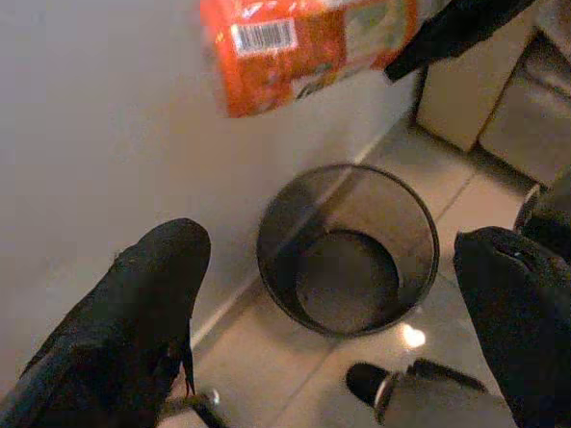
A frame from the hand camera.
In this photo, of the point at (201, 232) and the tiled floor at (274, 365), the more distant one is the tiled floor at (274, 365).
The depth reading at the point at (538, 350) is 6.7 cm.
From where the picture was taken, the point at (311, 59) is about 17.9 cm away.
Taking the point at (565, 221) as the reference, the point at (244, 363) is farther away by 35.9 cm.
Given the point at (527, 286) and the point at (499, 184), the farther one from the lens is the point at (499, 184).
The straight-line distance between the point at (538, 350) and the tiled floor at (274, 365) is 71.4 cm.
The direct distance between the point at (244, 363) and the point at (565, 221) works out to 57.0 cm.
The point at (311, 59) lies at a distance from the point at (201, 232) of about 11.3 cm.
